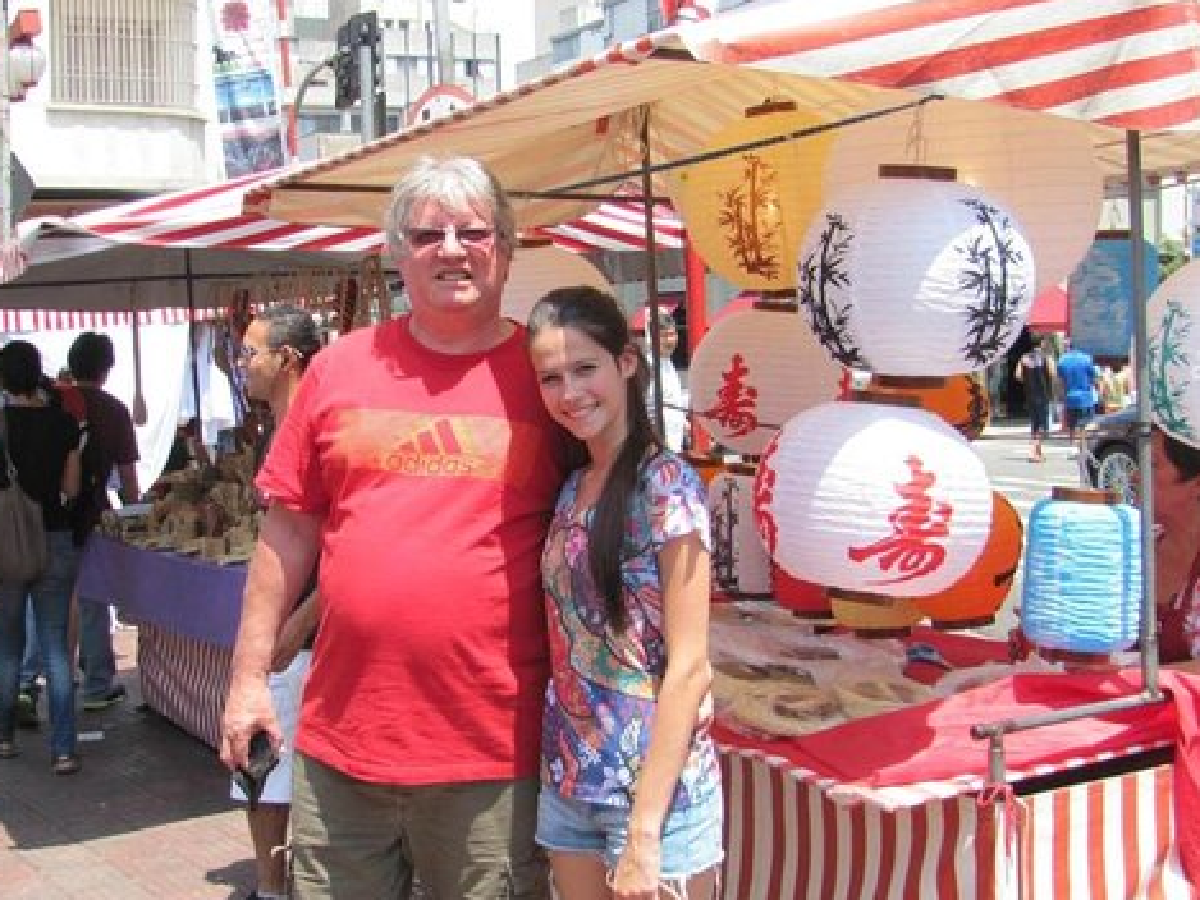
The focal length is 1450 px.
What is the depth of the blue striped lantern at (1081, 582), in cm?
307.0
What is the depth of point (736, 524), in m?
4.168
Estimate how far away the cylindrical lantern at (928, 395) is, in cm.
376.6
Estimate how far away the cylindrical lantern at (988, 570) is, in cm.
358.0
